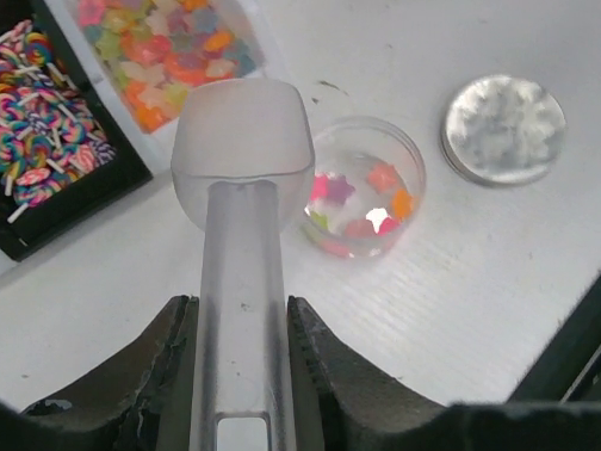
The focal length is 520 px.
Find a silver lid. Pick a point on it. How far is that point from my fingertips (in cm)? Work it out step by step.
Where the fingertips would meet: pixel (246, 308), depth ≈ 14.9 cm
Silver lid: pixel (506, 125), depth ≈ 36.6 cm
Forward = object depth - fingertip depth = 36.6 - 14.9 = 21.7 cm
Right of the fingertips ≈ 18.3 cm
Down from the fingertips ≈ -10.3 cm
Total distance = √(forward² + right² + down²) = √(21.7² + 18.3² + (-10.3)²) = 30.2 cm
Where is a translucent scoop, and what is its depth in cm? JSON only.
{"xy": [242, 161], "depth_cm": 17.0}
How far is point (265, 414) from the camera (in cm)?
11.5
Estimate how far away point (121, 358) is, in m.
0.10
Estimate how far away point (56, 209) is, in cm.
37.5
